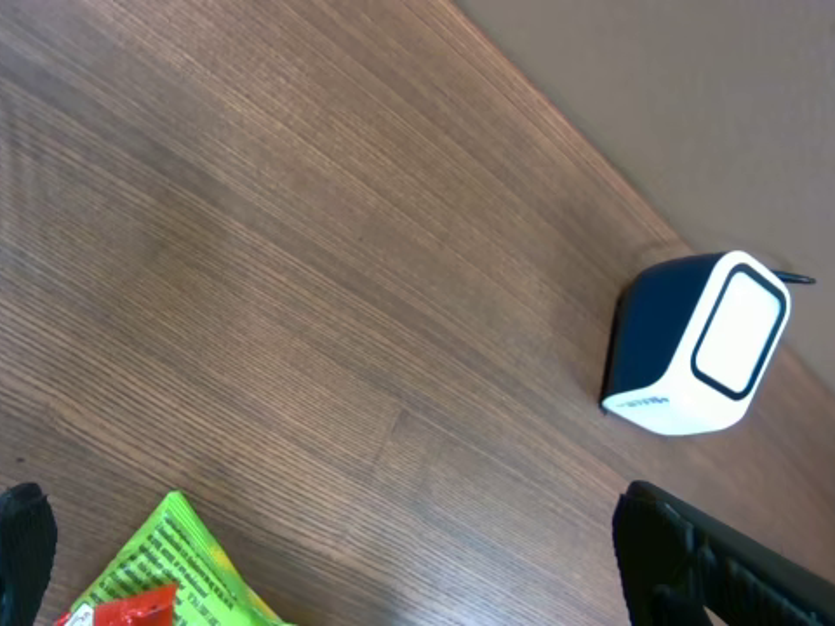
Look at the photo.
In the tool frame, what is the left/right and up/down move toward the pale green packet in centimetres? Round it. left by 7, down by 12
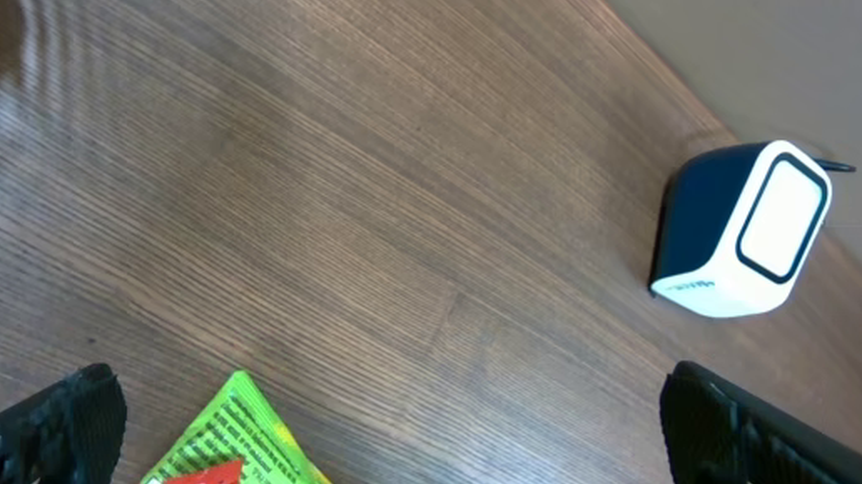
In the tool frame, what is the left/right and up/down move toward the pale green packet in centimetres? Round it. left by 7, down by 12
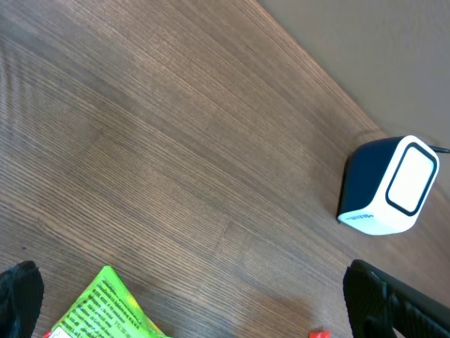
In the tool frame, what is the left/right and up/down move toward the pale green packet in centimetres? Round it. left by 7, down by 13
